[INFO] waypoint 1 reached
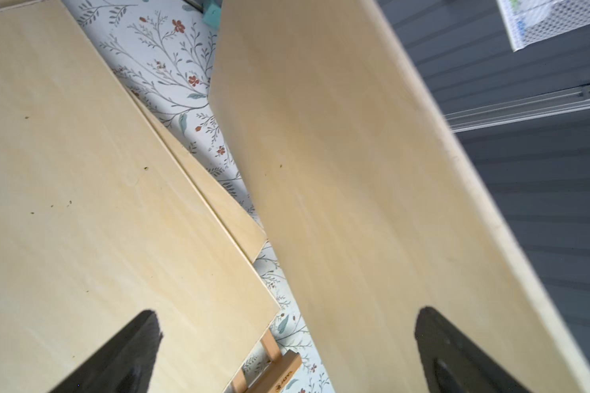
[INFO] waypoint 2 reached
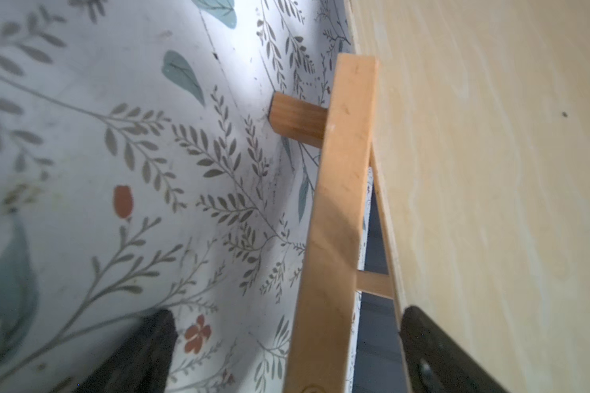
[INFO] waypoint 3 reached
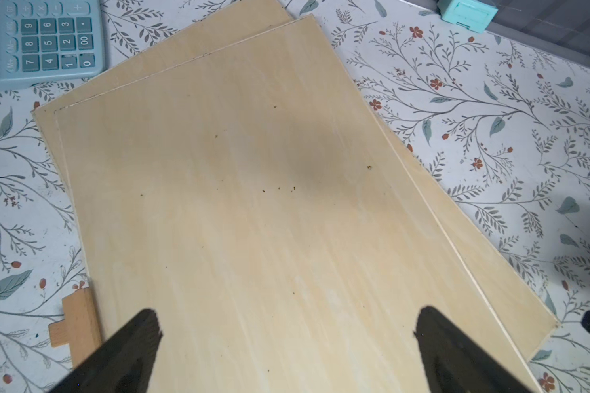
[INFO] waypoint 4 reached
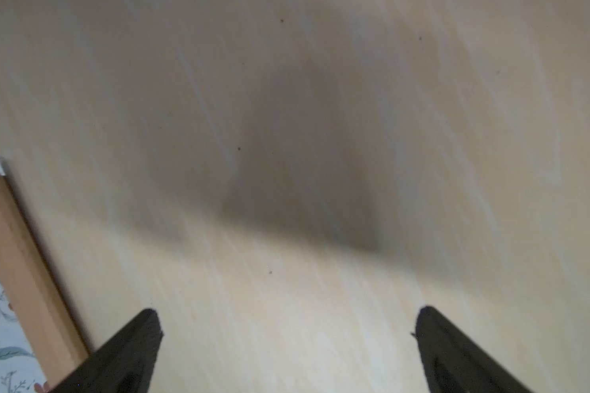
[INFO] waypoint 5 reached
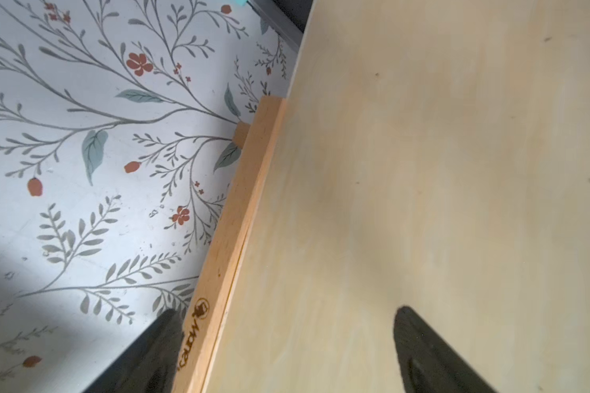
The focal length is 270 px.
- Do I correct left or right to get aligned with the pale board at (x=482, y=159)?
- right
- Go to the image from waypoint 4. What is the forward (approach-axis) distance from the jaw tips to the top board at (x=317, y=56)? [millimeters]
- 61 mm
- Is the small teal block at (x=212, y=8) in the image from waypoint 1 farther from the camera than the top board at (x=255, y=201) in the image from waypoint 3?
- yes
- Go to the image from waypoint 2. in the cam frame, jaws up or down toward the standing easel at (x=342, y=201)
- up
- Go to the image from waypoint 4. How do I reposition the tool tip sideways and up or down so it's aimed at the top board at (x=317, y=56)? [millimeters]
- right 14 mm, up 77 mm
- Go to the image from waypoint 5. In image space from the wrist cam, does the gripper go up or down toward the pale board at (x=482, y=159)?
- up
